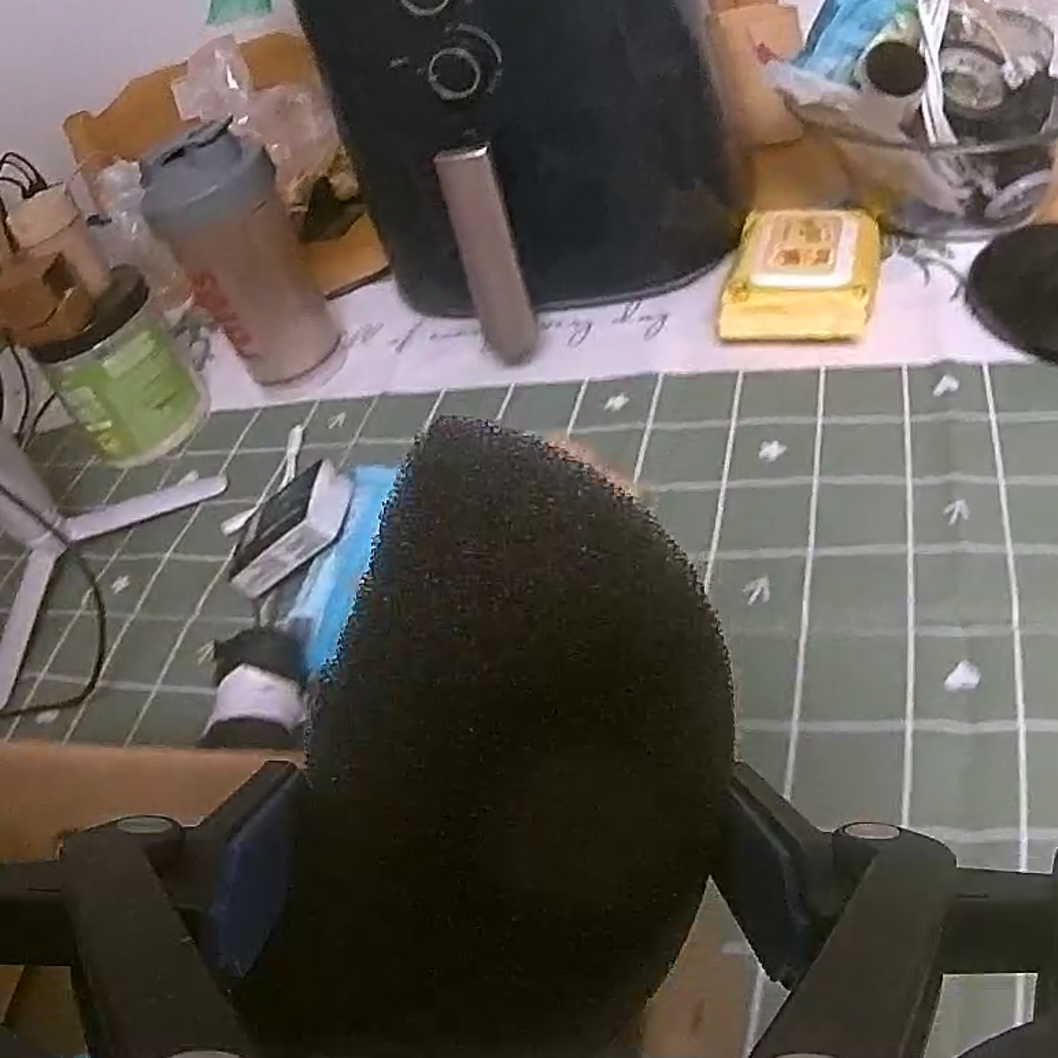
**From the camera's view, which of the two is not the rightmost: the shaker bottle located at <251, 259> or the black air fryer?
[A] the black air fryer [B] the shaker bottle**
[B] the shaker bottle

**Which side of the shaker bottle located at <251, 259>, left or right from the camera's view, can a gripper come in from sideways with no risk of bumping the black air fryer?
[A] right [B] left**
[B] left

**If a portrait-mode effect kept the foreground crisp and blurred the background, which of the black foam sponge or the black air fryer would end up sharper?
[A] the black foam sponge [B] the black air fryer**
[A] the black foam sponge

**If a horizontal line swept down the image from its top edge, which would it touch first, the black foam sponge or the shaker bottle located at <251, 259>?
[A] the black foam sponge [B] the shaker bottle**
[B] the shaker bottle

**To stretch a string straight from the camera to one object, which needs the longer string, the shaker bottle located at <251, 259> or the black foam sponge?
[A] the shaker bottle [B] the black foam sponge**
[A] the shaker bottle

